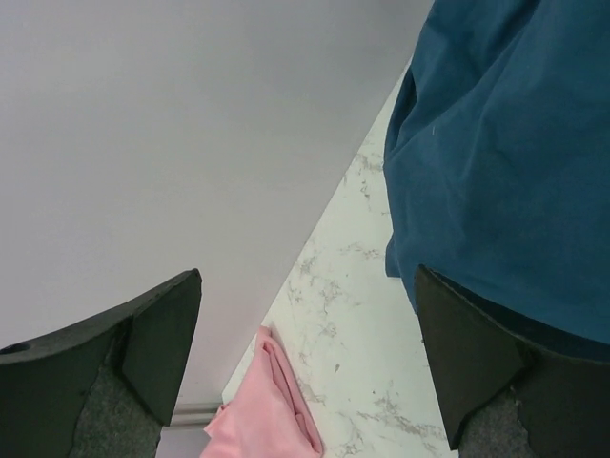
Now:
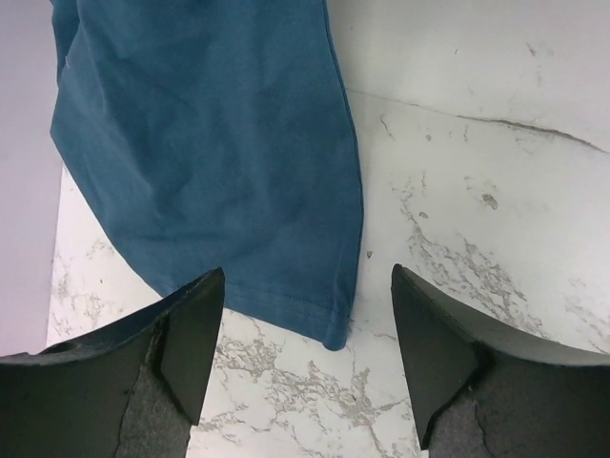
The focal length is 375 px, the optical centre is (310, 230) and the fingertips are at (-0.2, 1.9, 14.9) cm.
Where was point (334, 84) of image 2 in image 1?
out of view
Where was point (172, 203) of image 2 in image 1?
[472, 252]
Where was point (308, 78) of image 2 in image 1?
out of view
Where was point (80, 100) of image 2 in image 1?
[433, 160]
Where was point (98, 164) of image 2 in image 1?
[420, 204]
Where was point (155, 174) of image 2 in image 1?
[472, 229]
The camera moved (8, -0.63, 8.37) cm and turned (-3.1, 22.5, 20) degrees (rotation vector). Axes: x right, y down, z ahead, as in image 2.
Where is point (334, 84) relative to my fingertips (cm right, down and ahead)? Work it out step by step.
In image 1: out of view, so can't triangulate
Depth by eye ~ 16.6 cm
Right of the camera = (x - centre x) * depth / focal length = (334 - 310) * 16.6 / 375 = 1.1 cm
Down from the camera = (y - centre y) * depth / focal length = (84 - 230) * 16.6 / 375 = -6.5 cm
From the fingertips = (right, down, depth) - fingertips = (1.1, -6.5, 16.6) - (-0.2, 1.9, 14.9) = (1.3, -8.4, 1.7) cm
Would closing now pinch that exact spot? no
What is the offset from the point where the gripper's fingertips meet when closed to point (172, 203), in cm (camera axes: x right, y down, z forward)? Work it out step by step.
In image 1: (472, 252)
Lens distortion: small
With the camera's turn undone = (472, 252) rotated by (3.1, -22.5, -20) degrees = (313, 203)
Shift in x = 313 - 172 = 141 px
Pixels from centre = 313 - 310 = 3 px
Depth = (focal length * move right - pixels from centre * move ahead) / shift = (375 * 8 - 3 * 8.37) / 141 = (3000 - 25.11) / 141 = 2974.89 / 141 = 21.1 cm
Right of the camera = (x - centre x) * depth / focal length = (172 - 310) * 21.1 / 375 = -7.8 cm
Down from the camera = (y - centre y) * depth / focal length = (203 - 230) * 21.1 / 375 = -1.5 cm
From the fingertips = (right, down, depth) - fingertips = (-7.8, -1.5, 21.1) - (-0.2, 1.9, 14.9) = (-7.6, -3.4, 6.2) cm
Would closing now pinch that exact spot? no
